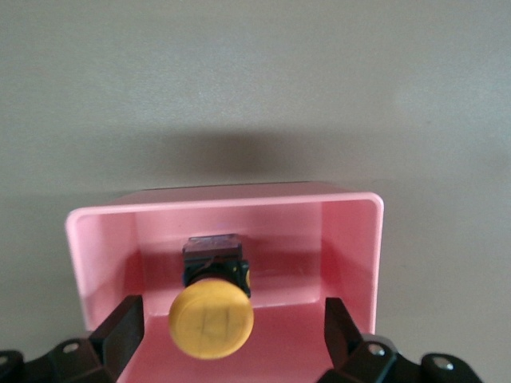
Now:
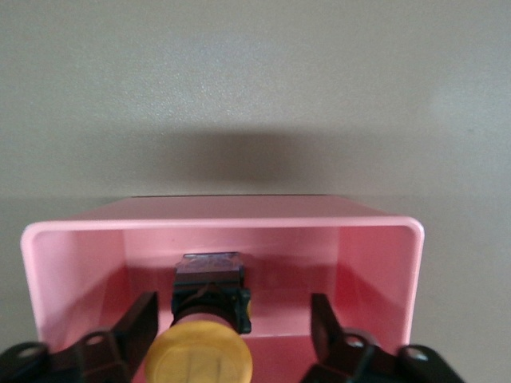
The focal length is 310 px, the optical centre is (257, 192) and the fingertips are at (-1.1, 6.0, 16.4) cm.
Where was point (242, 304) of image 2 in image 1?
[242, 274]
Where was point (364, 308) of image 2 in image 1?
[342, 274]
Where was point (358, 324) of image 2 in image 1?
[338, 289]
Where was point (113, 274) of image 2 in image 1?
[131, 256]
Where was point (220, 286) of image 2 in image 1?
[223, 259]
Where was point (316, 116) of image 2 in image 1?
[298, 114]
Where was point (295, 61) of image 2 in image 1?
[277, 68]
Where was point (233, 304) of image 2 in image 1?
[235, 274]
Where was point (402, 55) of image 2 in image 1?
[368, 60]
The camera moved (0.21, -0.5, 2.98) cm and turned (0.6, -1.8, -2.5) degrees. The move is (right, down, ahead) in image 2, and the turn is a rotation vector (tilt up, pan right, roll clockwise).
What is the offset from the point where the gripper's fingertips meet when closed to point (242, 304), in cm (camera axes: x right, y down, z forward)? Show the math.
In image 1: (242, 274)
Lens distortion: small
Corrected for the turn = (242, 274) rotated by (-0.6, 1.8, 2.5) degrees = (248, 277)
Disparity in y = 277 - 304 = -27 px
Pixels from centre = 277 - 192 = 85 px
Depth = (focal length * move down - pixels from centre * move ahead) / disparity = (310 * (-0.5) - 85 * 2.98) / (-27) = (-155 - 253.3) / (-27) = -408.3 / (-27) = 15.1 cm
Right of the camera = (x - centre x) * depth / focal length = (242 - 257) * 15.1 / 310 = -0.7 cm
Down from the camera = (y - centre y) * depth / focal length = (304 - 192) * 15.1 / 310 = 5.5 cm
Offset = (right, down, depth) - fingertips = (-0.7, 5.5, 15.1) - (-1.1, 6.0, 16.4) = (0.4, -0.5, -1.3) cm
Between the fingers? yes
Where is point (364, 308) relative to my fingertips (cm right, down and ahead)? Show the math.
In image 1: (342, 274)
Lens distortion: small
Corrected for the turn = (342, 274) rotated by (-0.6, 1.8, 2.5) degrees = (349, 282)
Disparity in y = 282 - 308 = -26 px
Pixels from centre = 282 - 192 = 90 px
Depth = (focal length * move down - pixels from centre * move ahead) / disparity = (310 * (-0.5) - 90 * 2.98) / (-26) = (-155 - 268.2) / (-26) = -423.2 / (-26) = 16.3 cm
Right of the camera = (x - centre x) * depth / focal length = (364 - 257) * 16.3 / 310 = 5.6 cm
Down from the camera = (y - centre y) * depth / focal length = (308 - 192) * 16.3 / 310 = 6.1 cm
Offset = (right, down, depth) - fingertips = (5.6, 6.1, 16.3) - (-1.1, 6.0, 16.4) = (6.7, 0.1, -0.1) cm
Between the fingers? no
